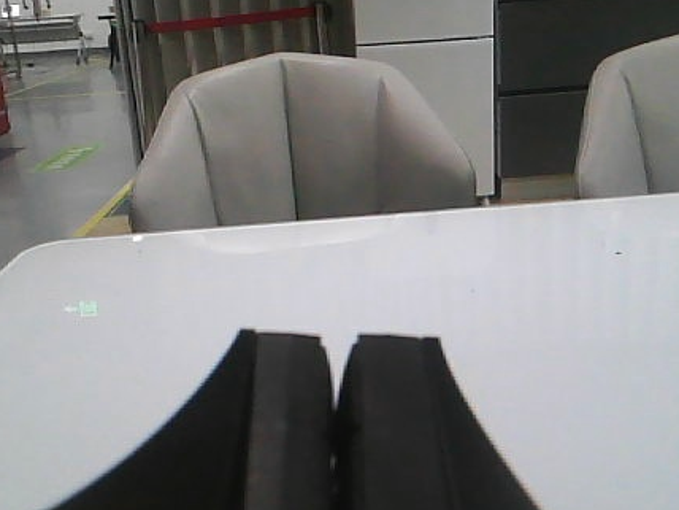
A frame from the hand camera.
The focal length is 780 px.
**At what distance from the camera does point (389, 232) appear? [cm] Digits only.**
85.5

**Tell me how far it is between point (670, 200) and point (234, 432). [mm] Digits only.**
896

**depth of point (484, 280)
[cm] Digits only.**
70.9

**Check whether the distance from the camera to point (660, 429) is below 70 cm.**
Yes.

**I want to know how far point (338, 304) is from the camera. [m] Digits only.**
0.683

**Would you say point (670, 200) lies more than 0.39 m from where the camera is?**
Yes.

